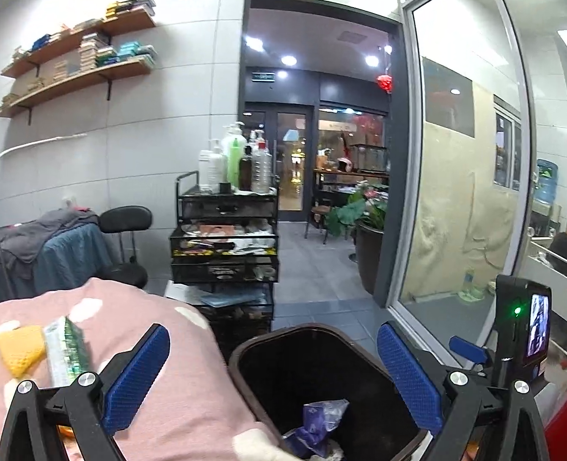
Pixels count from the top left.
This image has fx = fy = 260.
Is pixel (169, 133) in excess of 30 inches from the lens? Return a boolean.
true

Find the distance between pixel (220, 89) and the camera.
About 1.178 meters.

